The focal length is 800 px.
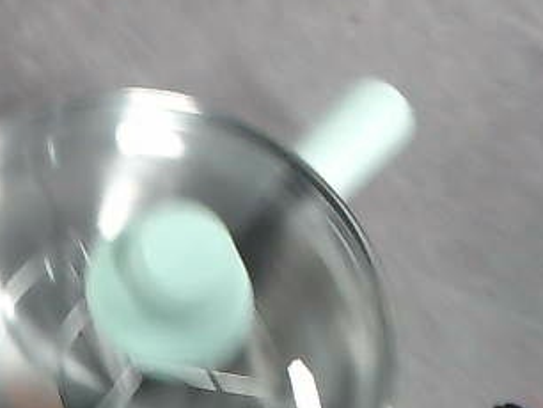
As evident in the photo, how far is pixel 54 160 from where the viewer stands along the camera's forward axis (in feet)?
0.870

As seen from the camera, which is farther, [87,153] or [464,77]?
[464,77]

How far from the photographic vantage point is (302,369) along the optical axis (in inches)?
10.63

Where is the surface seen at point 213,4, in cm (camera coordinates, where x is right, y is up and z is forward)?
(-3.7, 12.6, 51.5)

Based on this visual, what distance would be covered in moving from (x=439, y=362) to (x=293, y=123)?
162mm

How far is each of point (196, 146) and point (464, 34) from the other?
339 mm

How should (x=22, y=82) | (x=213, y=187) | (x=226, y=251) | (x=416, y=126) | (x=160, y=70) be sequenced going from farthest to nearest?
(x=416, y=126)
(x=160, y=70)
(x=22, y=82)
(x=213, y=187)
(x=226, y=251)

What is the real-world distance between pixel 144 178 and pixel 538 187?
32.1 centimetres

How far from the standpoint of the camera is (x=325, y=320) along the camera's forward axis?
0.273m

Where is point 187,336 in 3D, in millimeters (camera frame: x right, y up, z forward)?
(-24, -37, 223)

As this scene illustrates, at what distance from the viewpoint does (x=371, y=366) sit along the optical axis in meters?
0.266

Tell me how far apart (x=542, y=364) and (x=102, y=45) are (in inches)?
12.14

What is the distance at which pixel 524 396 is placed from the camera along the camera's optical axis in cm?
44.2

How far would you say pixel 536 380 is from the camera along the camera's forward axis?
1.473ft

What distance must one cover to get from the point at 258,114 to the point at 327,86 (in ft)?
0.175

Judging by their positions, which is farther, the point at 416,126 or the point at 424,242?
the point at 416,126

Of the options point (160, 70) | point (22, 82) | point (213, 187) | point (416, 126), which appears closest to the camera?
point (213, 187)

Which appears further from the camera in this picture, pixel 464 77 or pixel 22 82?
pixel 464 77

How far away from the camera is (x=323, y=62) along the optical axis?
0.519 meters

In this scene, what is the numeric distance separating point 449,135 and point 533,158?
56 millimetres

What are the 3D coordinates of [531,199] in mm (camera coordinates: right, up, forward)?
(158, 2, 511)

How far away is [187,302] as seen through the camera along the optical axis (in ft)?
0.707

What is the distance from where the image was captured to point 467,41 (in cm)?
56.4
